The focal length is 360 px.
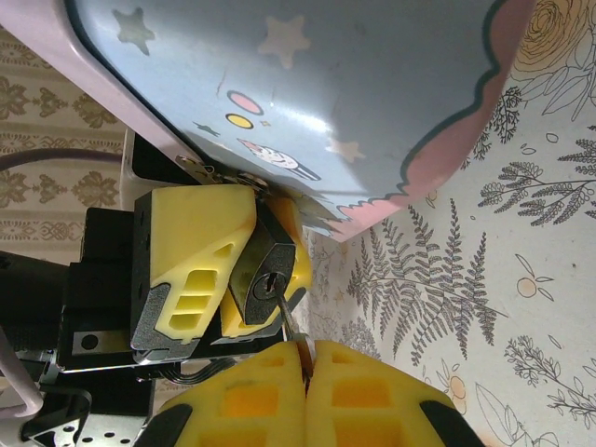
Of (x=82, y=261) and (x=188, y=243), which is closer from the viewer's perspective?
(x=188, y=243)

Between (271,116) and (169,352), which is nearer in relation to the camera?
(271,116)

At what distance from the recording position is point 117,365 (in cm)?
15.3

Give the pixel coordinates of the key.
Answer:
(292,329)

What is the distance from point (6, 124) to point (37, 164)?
0.075 m

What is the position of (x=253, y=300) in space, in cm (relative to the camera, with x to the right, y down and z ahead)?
(-1.6, 2.6, 12.3)

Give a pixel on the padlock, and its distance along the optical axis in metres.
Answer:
(264, 268), 0.113 metres

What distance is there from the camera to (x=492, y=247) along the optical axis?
16.0 centimetres

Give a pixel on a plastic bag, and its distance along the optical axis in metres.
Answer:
[325, 94], 0.055 metres

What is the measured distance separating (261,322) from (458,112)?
106 mm

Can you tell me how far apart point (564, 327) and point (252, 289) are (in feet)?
0.364

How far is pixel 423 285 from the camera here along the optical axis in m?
0.207

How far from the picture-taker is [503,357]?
0.501ft

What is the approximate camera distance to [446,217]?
0.190 metres

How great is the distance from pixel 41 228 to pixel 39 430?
47.4 cm

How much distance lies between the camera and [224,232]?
108 millimetres

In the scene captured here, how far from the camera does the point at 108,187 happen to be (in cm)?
62.8

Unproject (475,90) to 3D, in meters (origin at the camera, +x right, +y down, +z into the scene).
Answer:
(0.024, -0.019, 0.050)

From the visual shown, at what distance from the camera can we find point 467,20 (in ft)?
0.154

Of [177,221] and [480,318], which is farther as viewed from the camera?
[480,318]
